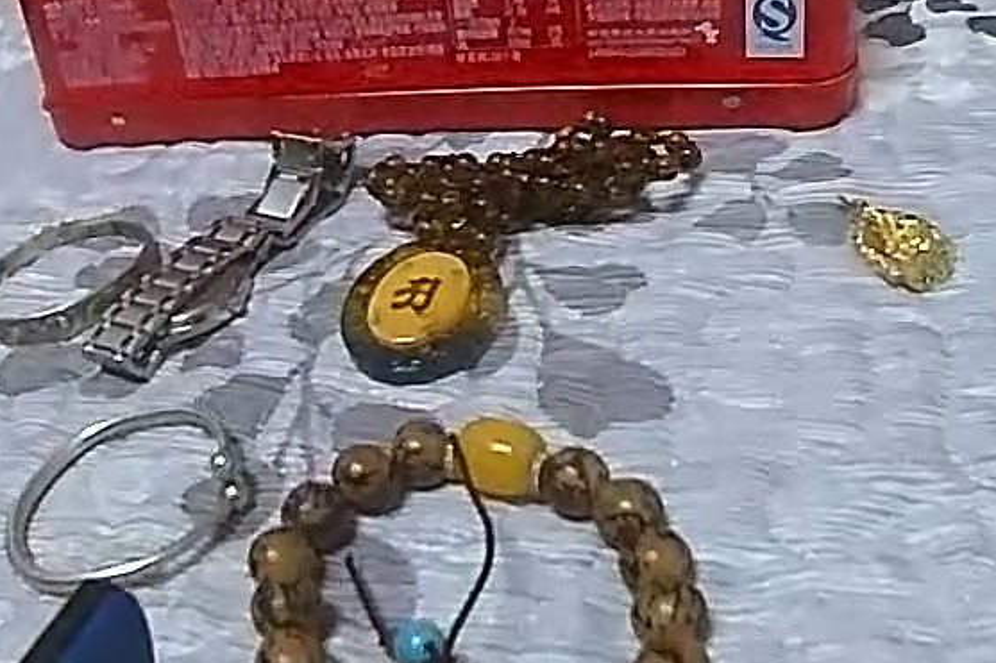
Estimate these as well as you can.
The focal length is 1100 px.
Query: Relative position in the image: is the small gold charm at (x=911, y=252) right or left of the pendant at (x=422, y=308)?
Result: right
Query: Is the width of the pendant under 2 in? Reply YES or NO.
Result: YES
